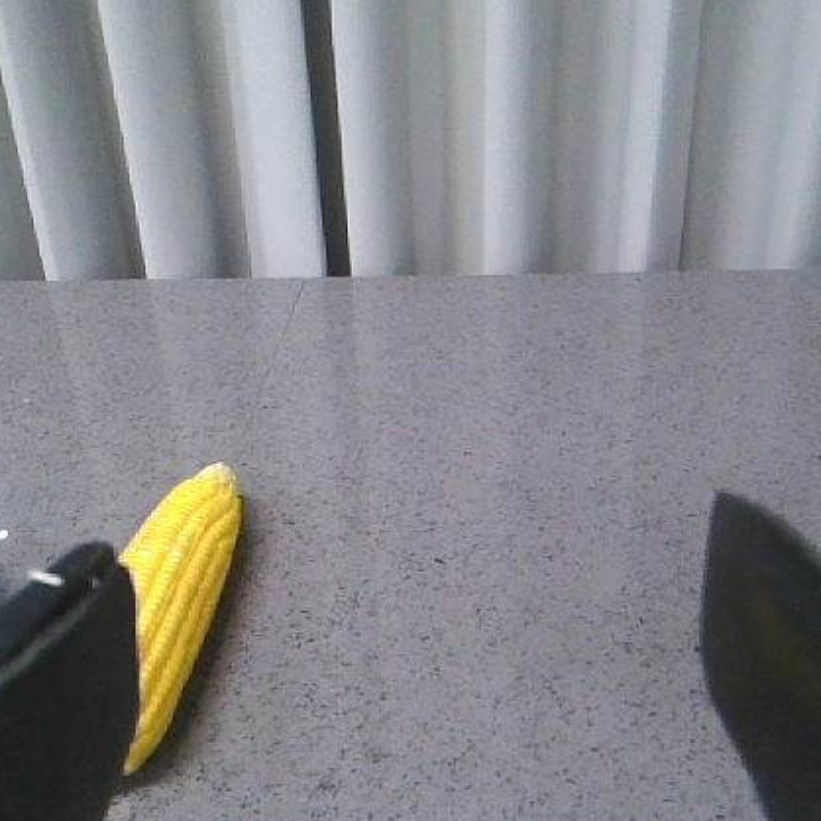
The straight-line distance between the gripper tips and the corn is 33.2 centimeters.
